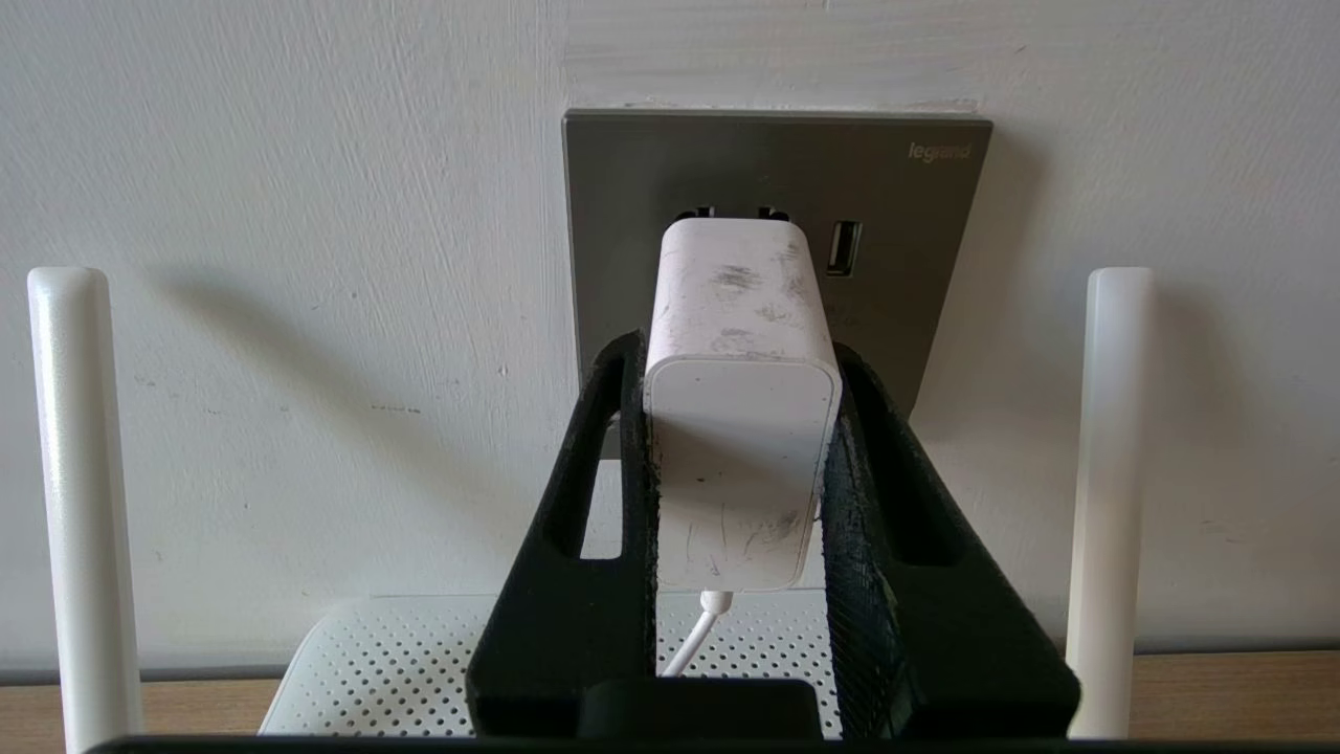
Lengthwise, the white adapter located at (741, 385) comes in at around 7.1 cm.
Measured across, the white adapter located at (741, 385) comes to 2.9 cm.
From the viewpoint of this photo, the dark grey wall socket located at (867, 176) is 14.5 cm away.
